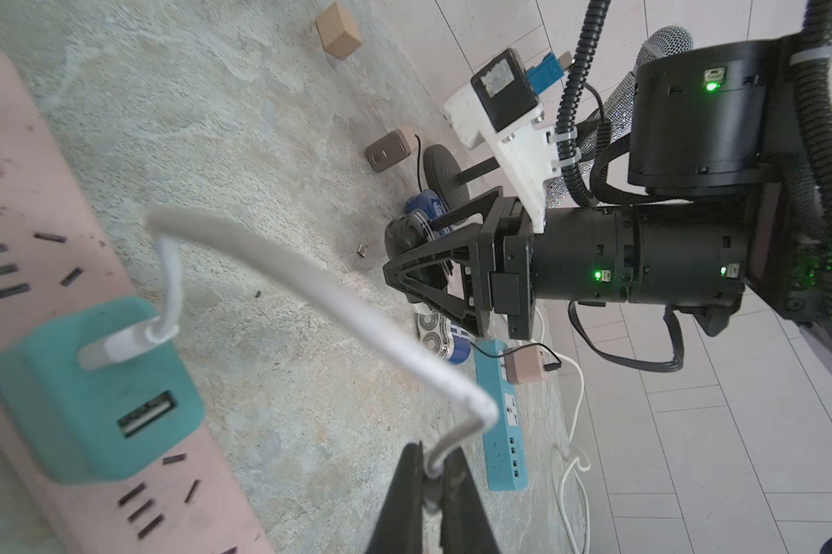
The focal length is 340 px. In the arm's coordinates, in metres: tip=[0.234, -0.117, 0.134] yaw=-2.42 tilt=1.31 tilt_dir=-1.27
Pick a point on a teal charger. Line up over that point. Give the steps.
Teal charger: at (80, 407)
Spot straight below the gripper: (201, 479)
Offset right in the picture ≈ -0.063 m
Offset up in the picture ≈ 0.007 m
Picture right, in the arm's axes = (cos(yaw), sin(yaw)) = (cos(-2.42), sin(-2.42)) = (-0.751, -0.661)
Picture up, in the arm's axes = (-sin(yaw), cos(yaw)) = (0.661, -0.751)
Move = offset right × picture right + offset up × picture up = -0.063 × (-0.751, -0.661) + 0.007 × (0.661, -0.751) = (0.052, 0.036) m
New position = tip + move = (0.234, -0.117) + (0.052, 0.036) = (0.286, -0.081) m
Length of the move = √(0.052² + 0.036²) = 0.063 m
Already lined up (within 0.02 m)? 0.063 ≥ 0.02, so no
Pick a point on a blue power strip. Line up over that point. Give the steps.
Blue power strip: at (502, 451)
Spot straight below the gripper: (201, 479)
Offset right in the picture ≈ 0.302 m
Offset up in the picture ≈ 0.043 m
Picture right, in the arm's axes = (cos(yaw), sin(yaw)) = (cos(-2.42), sin(-2.42)) = (-0.751, -0.661)
Picture up, in the arm's axes = (-sin(yaw), cos(yaw)) = (0.661, -0.751)
Move = offset right × picture right + offset up × picture up = 0.302 × (-0.751, -0.661) + 0.043 × (0.661, -0.751) = (-0.198, -0.232) m
New position = tip + move = (0.234, -0.117) + (-0.198, -0.232) = (0.036, -0.349) m
Length of the move = √((-0.198)² + (-0.232)²) = 0.305 m
Already lined up (within 0.02 m)? 0.305 ≥ 0.02, so no
